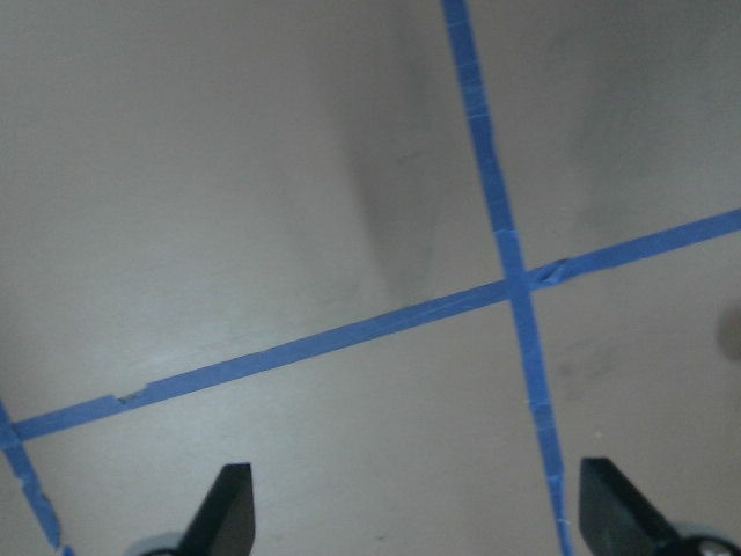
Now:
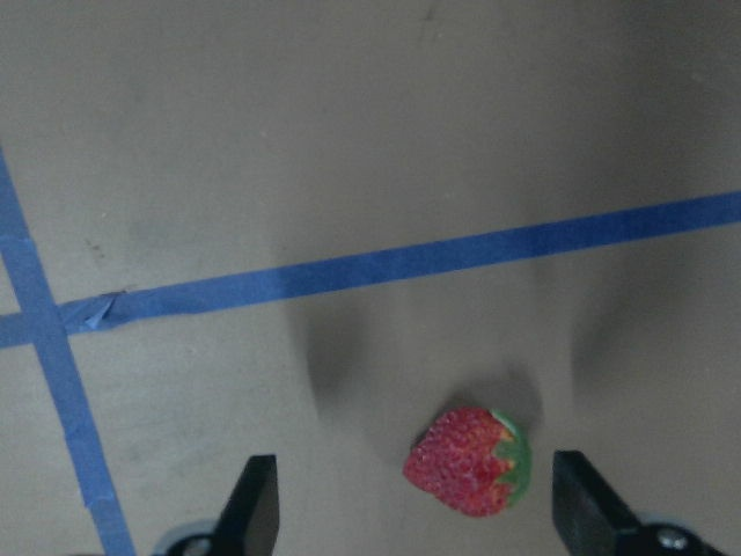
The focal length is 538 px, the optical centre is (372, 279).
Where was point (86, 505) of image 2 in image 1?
[530, 410]
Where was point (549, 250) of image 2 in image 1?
out of view
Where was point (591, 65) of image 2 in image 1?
out of view
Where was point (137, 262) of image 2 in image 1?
[580, 237]
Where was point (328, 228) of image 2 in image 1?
[703, 200]
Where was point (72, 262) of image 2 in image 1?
[539, 241]
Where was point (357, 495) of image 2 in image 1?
[713, 388]
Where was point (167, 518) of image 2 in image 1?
[583, 415]
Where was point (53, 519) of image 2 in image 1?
[508, 422]
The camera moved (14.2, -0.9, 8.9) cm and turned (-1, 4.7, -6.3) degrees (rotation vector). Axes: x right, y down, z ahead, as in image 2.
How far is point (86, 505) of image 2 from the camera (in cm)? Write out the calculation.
In image 1: (530, 410)
Lens distortion: small
With the camera's turn undone = (530, 410) rotated by (1, -4.7, 6.3) degrees = (468, 411)
Shift in x = 468 - 86 = 382 px
Pixels from centre = 468 - 372 = 96 px
Depth = (focal length · move right - pixels from centre · move ahead) / shift = (538 · 14.2 - 96 · 8.9) / 382 = (7639.6 - 854.4) / 382 = 6785.2 / 382 = 17.8 cm
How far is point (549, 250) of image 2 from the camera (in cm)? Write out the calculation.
In image 1: out of view, so can't triangulate
Depth ≈ 16.4 cm
